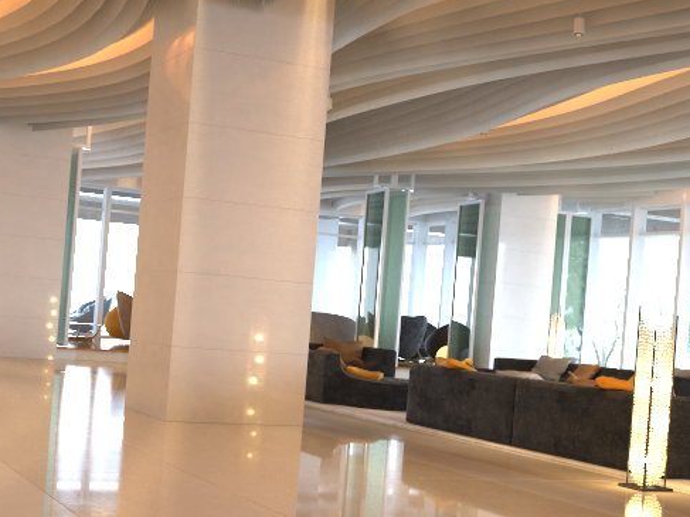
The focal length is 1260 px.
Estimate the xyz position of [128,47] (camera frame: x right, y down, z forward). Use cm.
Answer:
(-256, -249, 1493)

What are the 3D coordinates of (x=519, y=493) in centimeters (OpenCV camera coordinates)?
(104, 140, 743)

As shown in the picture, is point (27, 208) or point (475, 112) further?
point (27, 208)

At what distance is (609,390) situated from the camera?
9346mm

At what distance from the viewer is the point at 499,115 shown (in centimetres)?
1564

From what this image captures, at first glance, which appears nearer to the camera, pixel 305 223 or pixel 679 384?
pixel 305 223

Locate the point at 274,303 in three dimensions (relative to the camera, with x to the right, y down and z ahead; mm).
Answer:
(-612, 393, 10820)

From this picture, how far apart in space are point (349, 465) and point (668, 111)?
338 inches

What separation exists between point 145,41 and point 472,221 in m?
10.5

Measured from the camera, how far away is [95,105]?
17246mm

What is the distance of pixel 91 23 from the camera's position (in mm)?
12737

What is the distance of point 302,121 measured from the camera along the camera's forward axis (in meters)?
11.0

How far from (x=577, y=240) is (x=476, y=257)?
7.93 feet

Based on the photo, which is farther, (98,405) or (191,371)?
(98,405)

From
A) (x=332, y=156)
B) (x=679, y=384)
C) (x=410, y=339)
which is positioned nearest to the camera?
(x=679, y=384)

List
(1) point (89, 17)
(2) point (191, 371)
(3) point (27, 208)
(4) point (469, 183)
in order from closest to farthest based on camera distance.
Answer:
(2) point (191, 371) → (1) point (89, 17) → (3) point (27, 208) → (4) point (469, 183)

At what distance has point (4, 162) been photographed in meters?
19.3

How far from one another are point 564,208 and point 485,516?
19.6m

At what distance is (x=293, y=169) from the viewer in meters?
10.9

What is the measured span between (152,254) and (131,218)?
1718 centimetres

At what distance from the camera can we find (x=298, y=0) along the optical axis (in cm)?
1095

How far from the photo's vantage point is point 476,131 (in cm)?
1642

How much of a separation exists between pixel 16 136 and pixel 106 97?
295 cm
